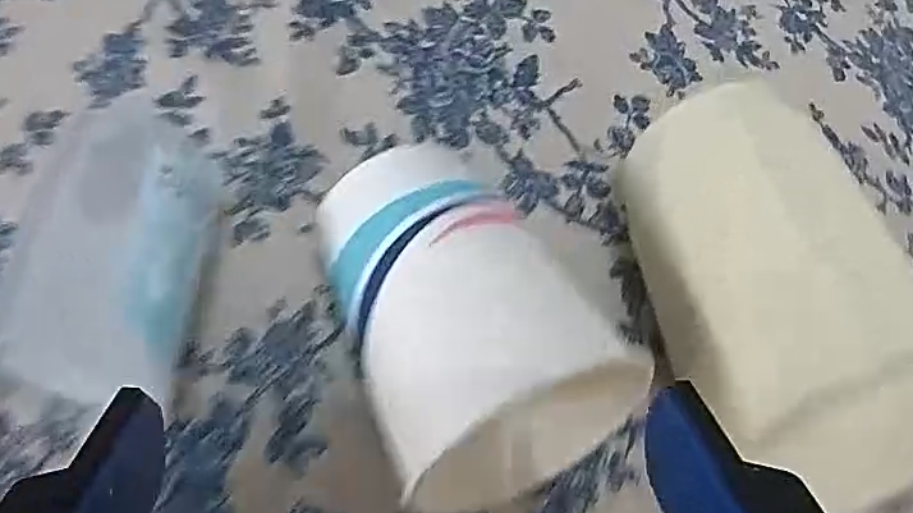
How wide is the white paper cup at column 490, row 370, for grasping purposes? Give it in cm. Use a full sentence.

To fit around the white paper cup at column 490, row 370, the fingers should spread 5.6 cm.

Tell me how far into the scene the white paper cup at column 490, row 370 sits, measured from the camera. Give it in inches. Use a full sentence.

Looking through the camera, the white paper cup at column 490, row 370 is about 6.6 in away.

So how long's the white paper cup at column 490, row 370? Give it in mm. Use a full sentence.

The length of the white paper cup at column 490, row 370 is about 101 mm.

